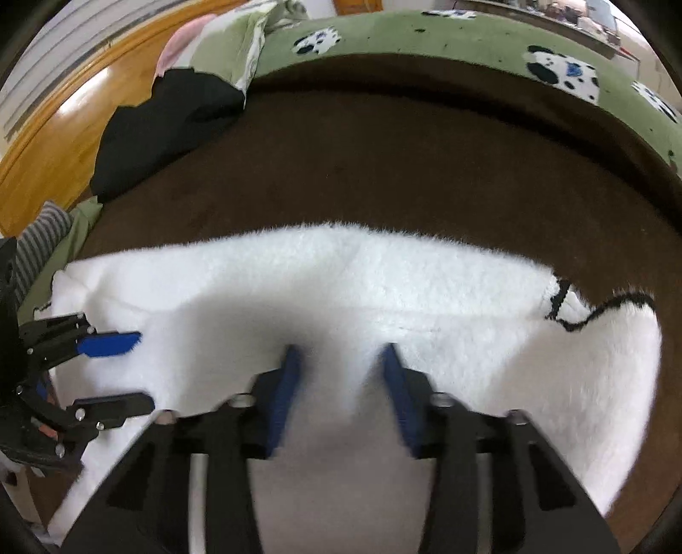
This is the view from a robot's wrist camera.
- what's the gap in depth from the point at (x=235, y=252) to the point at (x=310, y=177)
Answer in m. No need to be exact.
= 0.06
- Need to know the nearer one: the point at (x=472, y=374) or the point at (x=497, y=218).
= point at (x=472, y=374)
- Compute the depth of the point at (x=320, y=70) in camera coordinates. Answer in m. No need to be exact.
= 0.32
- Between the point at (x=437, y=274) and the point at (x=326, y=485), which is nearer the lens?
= point at (x=326, y=485)
